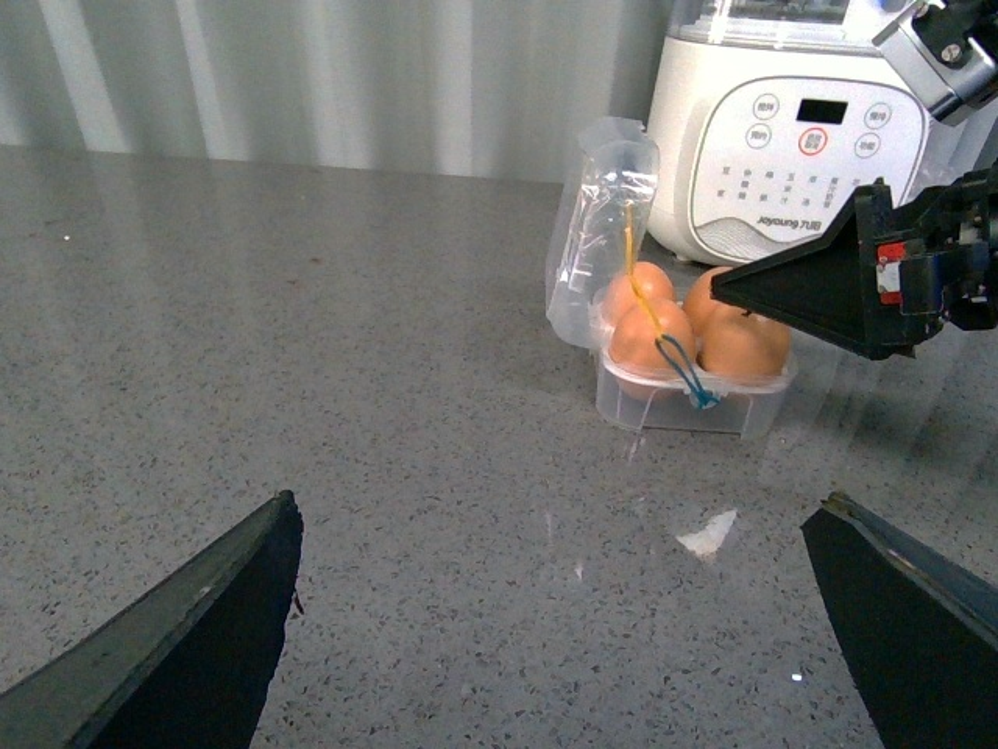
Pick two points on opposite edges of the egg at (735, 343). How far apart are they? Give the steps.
True span ≈ 4.2 cm
Endpoints: (703, 333), (784, 360)
Span in pixels = √((784 − 703)² + (360 − 333)²) = 85 px
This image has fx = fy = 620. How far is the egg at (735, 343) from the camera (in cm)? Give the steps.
Distance from the camera = focal length × true span / span in pixels = 620 × 4.2 / 85 = 30.6 cm
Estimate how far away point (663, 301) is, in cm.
31.5
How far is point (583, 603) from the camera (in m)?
0.233
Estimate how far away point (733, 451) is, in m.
0.315
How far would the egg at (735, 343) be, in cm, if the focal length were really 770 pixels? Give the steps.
Distance from the camera = focal length × true span / span in pixels = 770 × 4.2 / 85 = 38.0 cm
